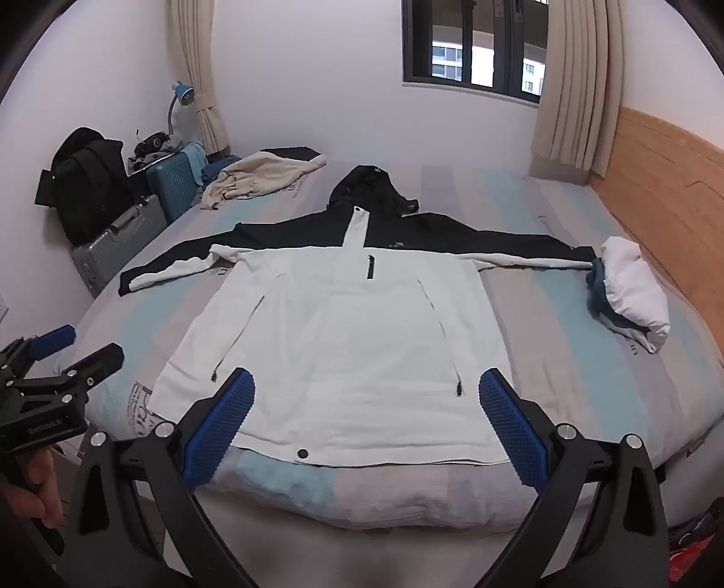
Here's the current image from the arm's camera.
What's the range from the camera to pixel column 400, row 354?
Judging by eye, pixel column 400, row 354 is 46.0 cm from the camera.
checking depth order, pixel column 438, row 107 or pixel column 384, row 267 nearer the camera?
Of pixel column 438, row 107 and pixel column 384, row 267, the camera is closer to pixel column 384, row 267.
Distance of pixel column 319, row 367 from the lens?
The distance from the camera to pixel column 319, row 367 is 44.2 cm.
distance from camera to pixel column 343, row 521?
Measured from the camera, pixel column 343, row 521 is 30.2 cm away.
